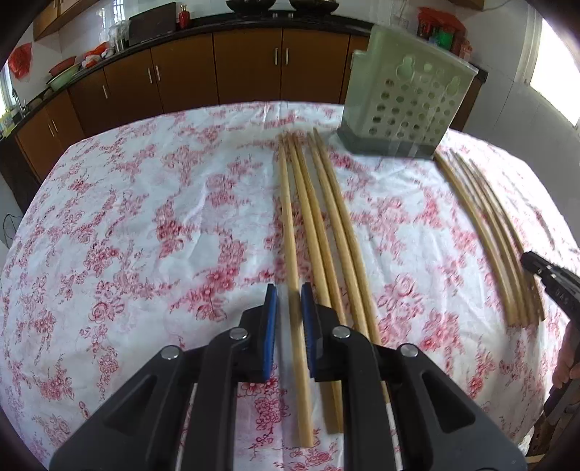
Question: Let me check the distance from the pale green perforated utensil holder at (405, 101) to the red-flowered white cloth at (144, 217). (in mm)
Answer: About 267 millimeters apart.

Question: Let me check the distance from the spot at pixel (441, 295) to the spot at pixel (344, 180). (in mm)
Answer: About 132 millimeters apart.

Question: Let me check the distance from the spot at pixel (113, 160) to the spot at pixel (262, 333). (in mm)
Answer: About 289 millimeters apart.

